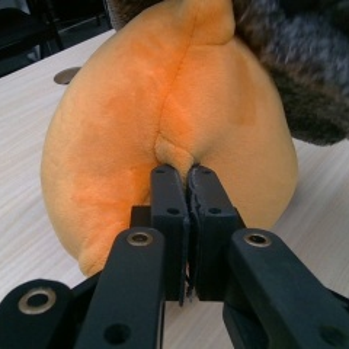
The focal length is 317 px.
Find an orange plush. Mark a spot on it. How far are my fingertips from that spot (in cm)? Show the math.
Where the fingertips would meet: at (181, 195), depth ≈ 11.4 cm
Orange plush: at (137, 115), depth ≈ 10.2 cm
Forward = object depth − fingertip depth = 10.2 − 11.4 = -1.2 cm
Right of the fingertips ≈ -1.5 cm
Down from the fingertips ≈ -2.7 cm
Straight-line distance = √(forward² + right² + down²) = √((-1.2)² + (-1.5)² + (-2.7)²) = 3.3 cm
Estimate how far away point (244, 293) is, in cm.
6.4
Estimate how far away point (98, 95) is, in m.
0.099
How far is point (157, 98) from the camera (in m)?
0.118
